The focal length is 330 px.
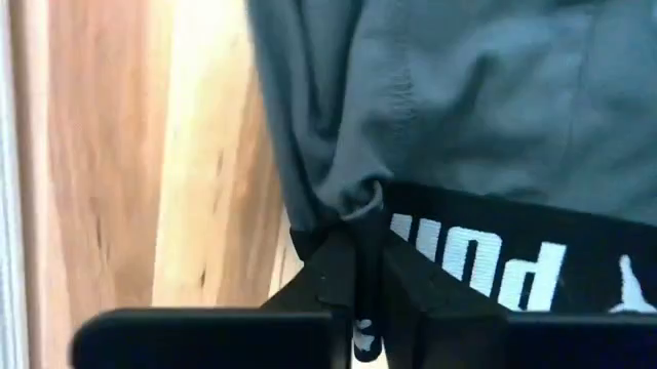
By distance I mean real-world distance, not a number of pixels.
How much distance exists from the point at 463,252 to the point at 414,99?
5.4cm

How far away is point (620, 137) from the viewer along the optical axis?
0.104 meters

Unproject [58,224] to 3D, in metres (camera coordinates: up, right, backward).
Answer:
(-0.015, -0.112, -0.135)

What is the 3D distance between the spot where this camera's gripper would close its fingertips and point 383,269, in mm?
28

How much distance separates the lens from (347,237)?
93 mm

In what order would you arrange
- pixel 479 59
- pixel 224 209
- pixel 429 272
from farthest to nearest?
pixel 224 209, pixel 479 59, pixel 429 272

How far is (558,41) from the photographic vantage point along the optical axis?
0.101 meters

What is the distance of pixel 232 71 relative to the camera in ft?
0.361

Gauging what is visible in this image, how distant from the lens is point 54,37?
0.113 meters

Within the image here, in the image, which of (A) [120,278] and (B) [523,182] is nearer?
(B) [523,182]

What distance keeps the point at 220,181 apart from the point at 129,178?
0.118ft

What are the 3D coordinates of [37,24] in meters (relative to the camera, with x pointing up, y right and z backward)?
(0.055, -0.099, -0.111)

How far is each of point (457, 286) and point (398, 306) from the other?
0.044 ft

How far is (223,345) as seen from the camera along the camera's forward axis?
3.5 cm

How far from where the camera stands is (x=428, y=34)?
0.103 metres

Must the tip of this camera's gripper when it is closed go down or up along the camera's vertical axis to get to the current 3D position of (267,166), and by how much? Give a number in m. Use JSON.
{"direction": "up", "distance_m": 0.026}

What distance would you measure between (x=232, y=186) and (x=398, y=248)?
6.6cm

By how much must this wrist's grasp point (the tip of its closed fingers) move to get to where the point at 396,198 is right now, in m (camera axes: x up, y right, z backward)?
(0.015, 0.012, -0.004)

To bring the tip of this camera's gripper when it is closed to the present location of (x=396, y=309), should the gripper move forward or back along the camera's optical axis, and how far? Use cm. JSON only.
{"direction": "back", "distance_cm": 3.6}

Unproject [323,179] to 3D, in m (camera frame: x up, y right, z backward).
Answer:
(0.003, -0.002, -0.113)

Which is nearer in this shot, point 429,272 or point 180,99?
point 429,272

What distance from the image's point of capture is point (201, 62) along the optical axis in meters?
0.110

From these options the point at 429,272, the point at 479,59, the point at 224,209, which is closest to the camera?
the point at 429,272

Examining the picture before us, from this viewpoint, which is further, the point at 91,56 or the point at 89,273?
the point at 89,273

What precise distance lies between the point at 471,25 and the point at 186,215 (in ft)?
0.389

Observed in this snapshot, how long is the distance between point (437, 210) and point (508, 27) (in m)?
0.061

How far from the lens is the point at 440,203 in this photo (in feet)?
0.373
